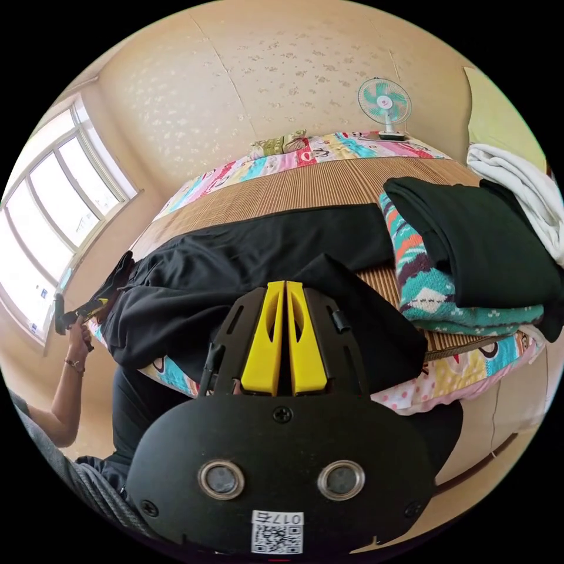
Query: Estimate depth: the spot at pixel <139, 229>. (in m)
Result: 1.215 meters
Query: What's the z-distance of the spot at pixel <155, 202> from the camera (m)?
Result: 1.351 meters
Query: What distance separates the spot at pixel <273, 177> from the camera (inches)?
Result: 26.4 inches
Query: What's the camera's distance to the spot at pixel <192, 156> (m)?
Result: 1.137 meters
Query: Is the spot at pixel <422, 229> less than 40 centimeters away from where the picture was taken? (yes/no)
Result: Yes
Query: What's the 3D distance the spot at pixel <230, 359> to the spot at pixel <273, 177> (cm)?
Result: 81.3 centimeters
